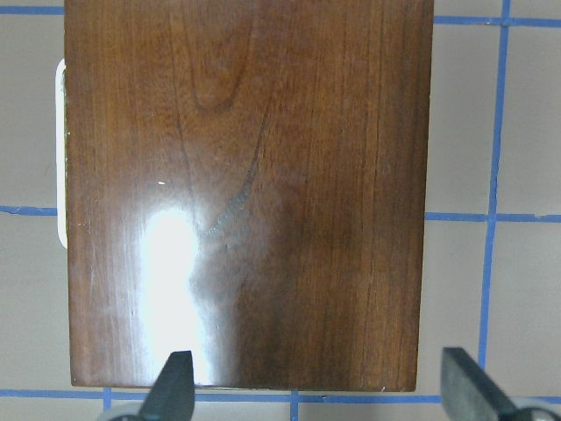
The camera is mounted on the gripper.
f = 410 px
Please tell me the depth of the spot at pixel (x=306, y=361) as seen from the camera. Give it in centimetres. Tell me briefly.

Approximately 29.8 centimetres.

Depth of the spot at pixel (x=541, y=377) from the viewer, in centimetres? Answer in a sentence.

It's 52.9 centimetres away.

is the spot at pixel (x=52, y=194) behind the spot at pixel (x=168, y=127) depth-wise
Answer yes or no.

yes

What's the depth to the spot at pixel (x=3, y=39), in centimetres? Tell me briefly.

48.8 centimetres from the camera.

Give me the direct distance from the spot at pixel (x=168, y=127) to the spot at pixel (x=52, y=194). Give it in centimetres. Tell me briefly.

Straight line: 30.3 centimetres.

